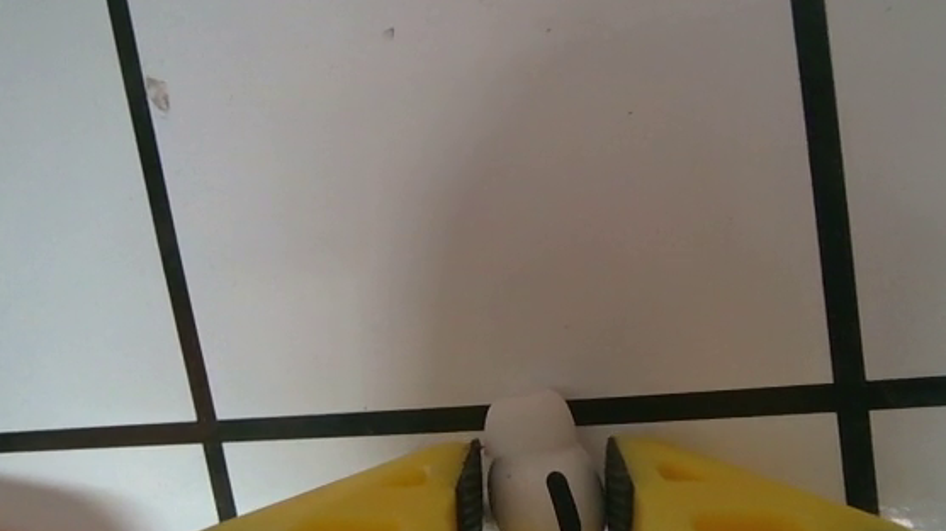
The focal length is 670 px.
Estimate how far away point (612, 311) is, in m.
0.093
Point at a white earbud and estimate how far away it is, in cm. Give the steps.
Pixel: (547, 499)
Edge pixels: (489, 497), (592, 462)
Apparent size = √((592 - 489)² + (497 - 462)²) = 109 px
Physical size ≈ 1.5 cm
Distance from the camera = focal length · physical size / apparent size = 670 · 1.5 / 109 = 9.2 cm
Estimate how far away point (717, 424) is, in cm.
9.2
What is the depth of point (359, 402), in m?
0.104
